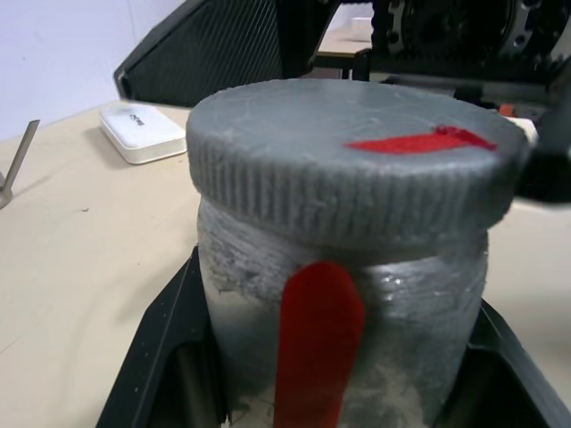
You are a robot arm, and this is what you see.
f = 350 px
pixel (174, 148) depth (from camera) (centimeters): 39.9
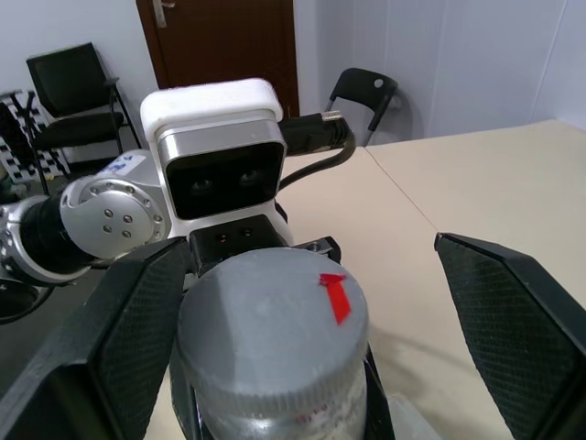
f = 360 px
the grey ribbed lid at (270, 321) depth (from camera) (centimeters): 7.8
